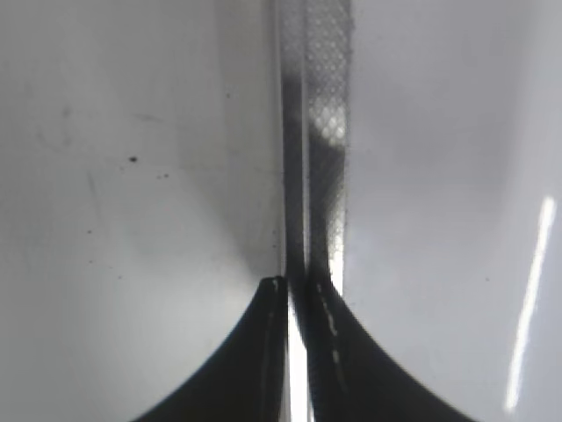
Input: What is the direct line distance between pixel <274, 26> and pixel <176, 306>? [cm] Round it. Number only.
Output: 8
Input: What is the direct line distance between pixel <297, 96> and pixel <363, 127>? [cm] Round it. Number only.
Output: 2
Input: What is the direct line distance between pixel <450, 345> and pixel <262, 313>? [cm] Round it. Number only.
Output: 7
Input: How far is pixel <274, 26> from me, looking through this camera? [cm] Round it. Number only.
Output: 10
